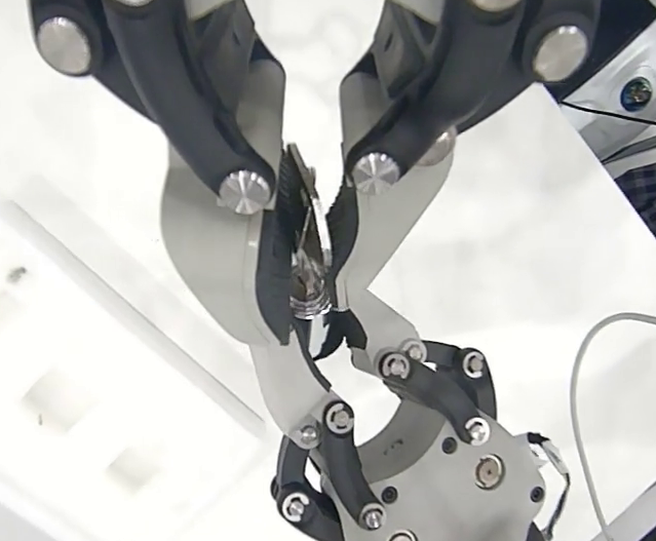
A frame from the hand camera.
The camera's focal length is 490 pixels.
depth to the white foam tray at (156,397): 0.415 metres.
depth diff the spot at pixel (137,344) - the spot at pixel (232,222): 0.302 metres.
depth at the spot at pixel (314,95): 0.428 metres.
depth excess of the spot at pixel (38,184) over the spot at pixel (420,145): 0.314 metres.
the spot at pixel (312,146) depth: 0.434 metres.
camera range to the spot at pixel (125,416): 0.416 metres.
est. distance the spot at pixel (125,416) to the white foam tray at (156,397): 0.034 metres.
